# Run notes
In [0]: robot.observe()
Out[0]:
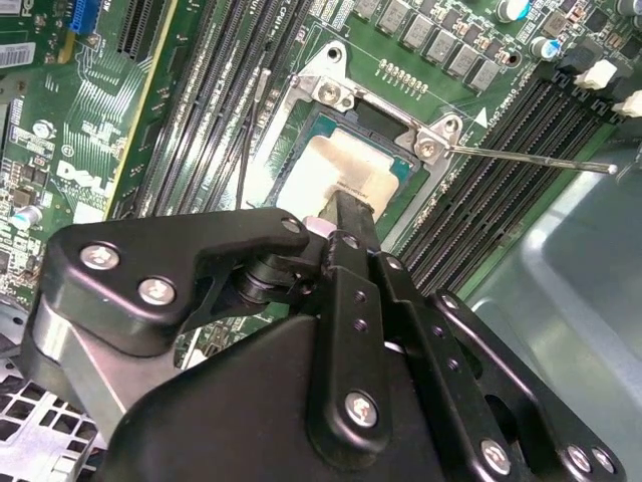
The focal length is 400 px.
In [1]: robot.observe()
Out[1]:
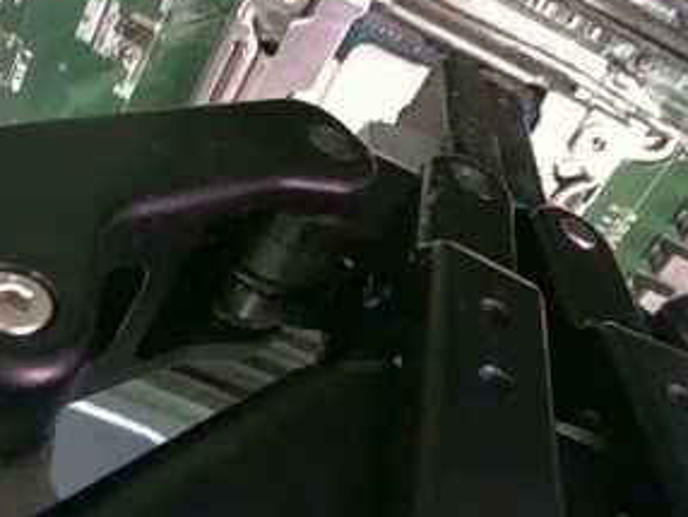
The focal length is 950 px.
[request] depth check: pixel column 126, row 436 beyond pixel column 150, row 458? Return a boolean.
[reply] True
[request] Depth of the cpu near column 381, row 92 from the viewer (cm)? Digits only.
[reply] 18.9
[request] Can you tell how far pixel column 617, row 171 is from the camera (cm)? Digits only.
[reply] 20.4
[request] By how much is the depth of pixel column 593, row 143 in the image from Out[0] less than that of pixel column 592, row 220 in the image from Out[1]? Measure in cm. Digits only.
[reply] 4.1
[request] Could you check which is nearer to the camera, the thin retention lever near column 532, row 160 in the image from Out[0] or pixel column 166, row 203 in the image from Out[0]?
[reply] thin retention lever near column 532, row 160 in the image from Out[0]
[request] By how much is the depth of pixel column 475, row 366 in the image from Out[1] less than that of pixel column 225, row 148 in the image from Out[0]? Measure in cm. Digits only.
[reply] 8.6
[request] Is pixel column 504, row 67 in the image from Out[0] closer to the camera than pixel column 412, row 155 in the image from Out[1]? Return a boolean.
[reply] False
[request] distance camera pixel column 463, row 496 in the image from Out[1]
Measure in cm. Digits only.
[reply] 7.0
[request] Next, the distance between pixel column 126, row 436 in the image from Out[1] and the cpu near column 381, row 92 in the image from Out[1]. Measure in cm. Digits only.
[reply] 10.9
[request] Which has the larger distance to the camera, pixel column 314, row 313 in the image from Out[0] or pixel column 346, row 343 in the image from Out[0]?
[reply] pixel column 314, row 313 in the image from Out[0]
